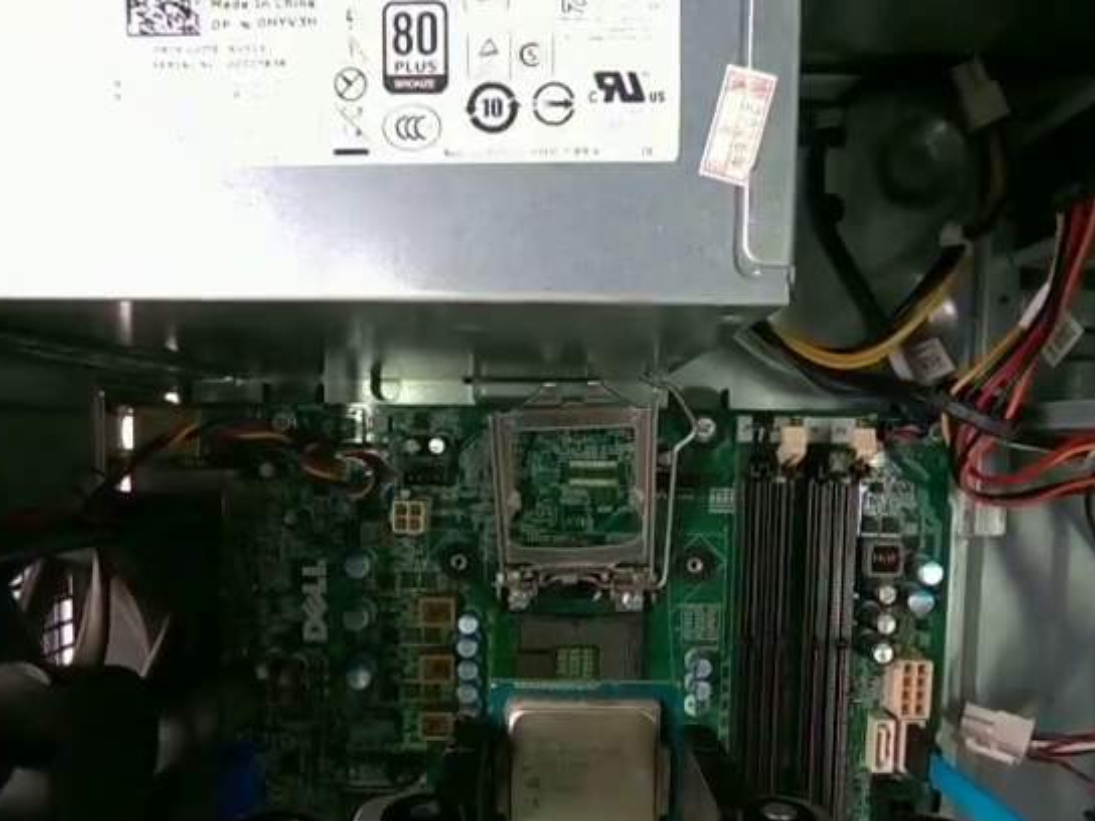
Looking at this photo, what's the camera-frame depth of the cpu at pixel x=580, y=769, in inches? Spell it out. Six inches.
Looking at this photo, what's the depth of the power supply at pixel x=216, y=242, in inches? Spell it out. Four inches.
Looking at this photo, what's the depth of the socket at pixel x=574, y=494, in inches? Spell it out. Ten inches.
